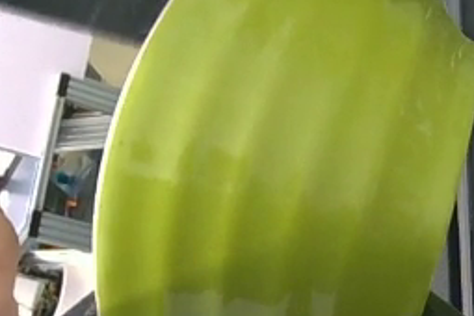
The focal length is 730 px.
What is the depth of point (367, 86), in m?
0.11
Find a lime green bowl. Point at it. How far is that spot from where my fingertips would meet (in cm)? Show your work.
Where the fingertips would meet: pixel (266, 296), depth ≈ 14.9 cm
Lime green bowl: pixel (290, 129), depth ≈ 10.3 cm
Ahead = object depth - fingertip depth = 10.3 - 14.9 = -4.6 cm
Right of the fingertips ≈ 0.4 cm
Down from the fingertips ≈ -3.0 cm
Total distance = √(ahead² + right² + down²) = √((-4.6)² + 0.4² + (-3.0)²) = 5.5 cm
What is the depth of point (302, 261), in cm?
10.5
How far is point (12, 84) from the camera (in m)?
2.43
